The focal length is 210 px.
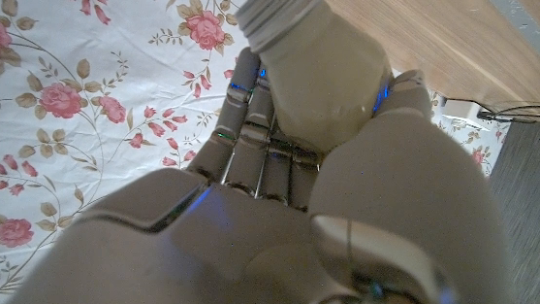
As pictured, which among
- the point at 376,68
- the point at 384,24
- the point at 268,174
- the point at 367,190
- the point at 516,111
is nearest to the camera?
the point at 367,190

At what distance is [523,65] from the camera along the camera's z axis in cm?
30.9

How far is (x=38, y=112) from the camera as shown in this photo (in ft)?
1.04

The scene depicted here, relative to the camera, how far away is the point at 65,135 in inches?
13.19

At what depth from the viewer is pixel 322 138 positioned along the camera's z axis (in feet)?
0.33

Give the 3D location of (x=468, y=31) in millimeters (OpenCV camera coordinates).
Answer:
(262, -146, 273)

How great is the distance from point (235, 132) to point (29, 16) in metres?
0.38

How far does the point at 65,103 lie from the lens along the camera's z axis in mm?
323

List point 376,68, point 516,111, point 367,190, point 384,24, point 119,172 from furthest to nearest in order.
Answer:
point 516,111 → point 119,172 → point 384,24 → point 376,68 → point 367,190

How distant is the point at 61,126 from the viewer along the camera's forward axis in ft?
1.08

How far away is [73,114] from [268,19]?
386 millimetres

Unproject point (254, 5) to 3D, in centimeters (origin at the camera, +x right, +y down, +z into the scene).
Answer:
(-0.6, -5.0, 7.9)

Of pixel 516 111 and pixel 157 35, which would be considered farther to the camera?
pixel 516 111

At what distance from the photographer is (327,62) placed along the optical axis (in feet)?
0.28

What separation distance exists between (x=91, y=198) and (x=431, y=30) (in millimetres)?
583

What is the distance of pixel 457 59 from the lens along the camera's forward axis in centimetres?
35.6

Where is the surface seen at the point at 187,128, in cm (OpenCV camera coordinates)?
(-14.7, -3.9, 39.0)

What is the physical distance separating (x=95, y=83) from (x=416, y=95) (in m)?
0.41

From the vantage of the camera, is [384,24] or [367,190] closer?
[367,190]

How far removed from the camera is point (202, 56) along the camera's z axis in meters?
0.37

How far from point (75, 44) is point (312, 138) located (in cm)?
38.1

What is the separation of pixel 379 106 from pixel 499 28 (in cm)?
30.3

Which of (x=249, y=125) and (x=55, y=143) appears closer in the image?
(x=249, y=125)
